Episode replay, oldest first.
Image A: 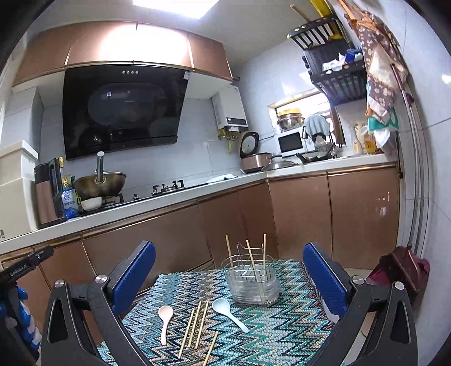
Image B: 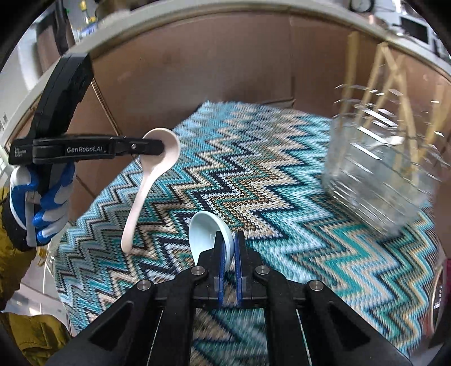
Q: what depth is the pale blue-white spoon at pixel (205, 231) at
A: Approximately 146 mm.
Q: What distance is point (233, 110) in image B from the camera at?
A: Roughly 393 mm from the viewpoint.
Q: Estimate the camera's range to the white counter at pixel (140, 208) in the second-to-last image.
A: Approximately 640 mm.
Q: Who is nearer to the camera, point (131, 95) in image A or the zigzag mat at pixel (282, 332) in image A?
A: Looks like the zigzag mat at pixel (282, 332) in image A.
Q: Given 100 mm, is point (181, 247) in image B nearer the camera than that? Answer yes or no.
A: no
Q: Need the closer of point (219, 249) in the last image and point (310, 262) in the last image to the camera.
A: Should be point (219, 249) in the last image.
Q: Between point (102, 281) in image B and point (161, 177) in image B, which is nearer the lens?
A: Point (102, 281) in image B is nearer.
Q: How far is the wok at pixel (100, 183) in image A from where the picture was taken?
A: Depth: 645 mm.
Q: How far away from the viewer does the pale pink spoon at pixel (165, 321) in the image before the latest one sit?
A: The depth is 375 mm.
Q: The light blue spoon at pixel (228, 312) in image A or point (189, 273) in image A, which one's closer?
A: The closer one is the light blue spoon at pixel (228, 312) in image A.
